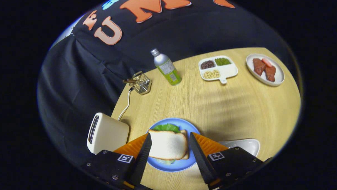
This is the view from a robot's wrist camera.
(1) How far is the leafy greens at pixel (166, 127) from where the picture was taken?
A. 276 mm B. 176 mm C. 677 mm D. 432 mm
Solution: A.
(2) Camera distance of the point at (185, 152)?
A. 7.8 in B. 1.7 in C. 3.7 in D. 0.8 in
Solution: A.
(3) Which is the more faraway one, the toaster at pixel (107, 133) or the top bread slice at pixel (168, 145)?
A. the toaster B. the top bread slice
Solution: A.
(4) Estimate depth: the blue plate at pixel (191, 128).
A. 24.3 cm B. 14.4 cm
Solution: A.
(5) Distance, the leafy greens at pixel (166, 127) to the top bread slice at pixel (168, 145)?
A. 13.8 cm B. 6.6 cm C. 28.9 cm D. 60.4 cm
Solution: B.
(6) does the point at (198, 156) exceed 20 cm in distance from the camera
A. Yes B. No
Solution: B.
